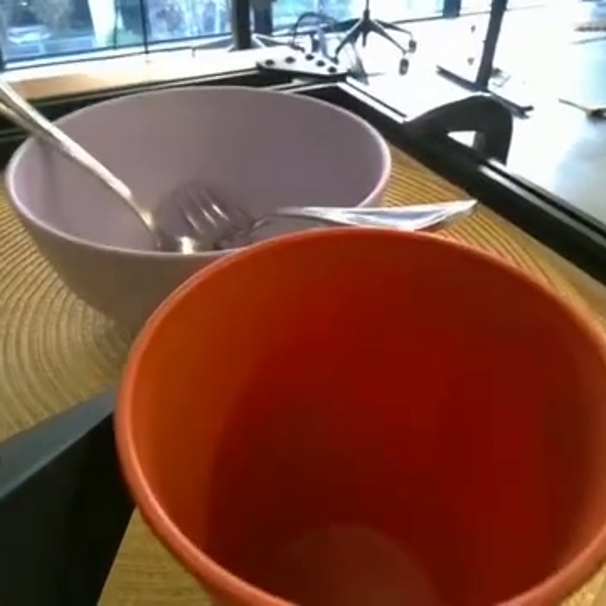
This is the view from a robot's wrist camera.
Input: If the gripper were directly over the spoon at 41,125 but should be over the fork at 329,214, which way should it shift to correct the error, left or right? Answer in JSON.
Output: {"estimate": "right"}
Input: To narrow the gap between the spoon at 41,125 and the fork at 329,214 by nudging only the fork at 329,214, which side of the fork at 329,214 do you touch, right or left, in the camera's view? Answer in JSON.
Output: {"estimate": "right"}
